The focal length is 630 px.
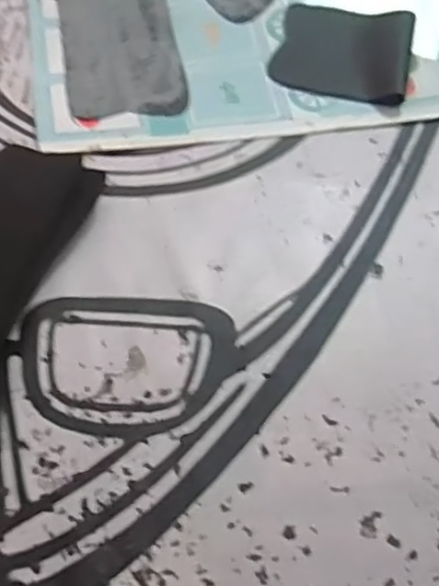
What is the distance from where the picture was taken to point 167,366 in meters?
0.385

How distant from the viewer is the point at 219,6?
574 millimetres

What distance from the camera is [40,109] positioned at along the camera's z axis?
0.492 metres

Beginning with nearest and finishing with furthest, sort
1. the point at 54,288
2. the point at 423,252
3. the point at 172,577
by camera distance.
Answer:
the point at 172,577 < the point at 54,288 < the point at 423,252

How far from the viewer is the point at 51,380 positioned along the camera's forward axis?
37.0 centimetres

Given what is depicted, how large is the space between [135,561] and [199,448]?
70 millimetres

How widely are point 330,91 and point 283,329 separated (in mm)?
236

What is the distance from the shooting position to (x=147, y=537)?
1.078 feet

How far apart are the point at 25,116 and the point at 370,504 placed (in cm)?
37.3

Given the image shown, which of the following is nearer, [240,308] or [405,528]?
[405,528]

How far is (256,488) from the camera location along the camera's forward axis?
13.80 inches

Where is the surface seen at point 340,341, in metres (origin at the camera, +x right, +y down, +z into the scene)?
(0.077, 0.031, 0.410)

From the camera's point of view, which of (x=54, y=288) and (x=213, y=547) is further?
(x=54, y=288)

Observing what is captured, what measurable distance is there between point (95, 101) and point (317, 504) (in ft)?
1.142

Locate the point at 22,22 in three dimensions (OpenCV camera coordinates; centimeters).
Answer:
(-17.6, -24.2, 55.3)

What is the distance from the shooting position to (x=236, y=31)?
561 millimetres

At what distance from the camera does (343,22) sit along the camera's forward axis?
570mm

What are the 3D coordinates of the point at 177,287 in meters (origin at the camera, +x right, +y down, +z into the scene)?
(-0.029, -0.004, 0.417)

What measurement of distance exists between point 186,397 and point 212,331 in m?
0.049

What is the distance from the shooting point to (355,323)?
0.419 m

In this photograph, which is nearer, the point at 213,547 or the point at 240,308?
the point at 213,547

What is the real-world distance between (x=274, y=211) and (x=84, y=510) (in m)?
0.246

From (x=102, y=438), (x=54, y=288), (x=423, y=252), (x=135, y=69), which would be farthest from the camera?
(x=135, y=69)
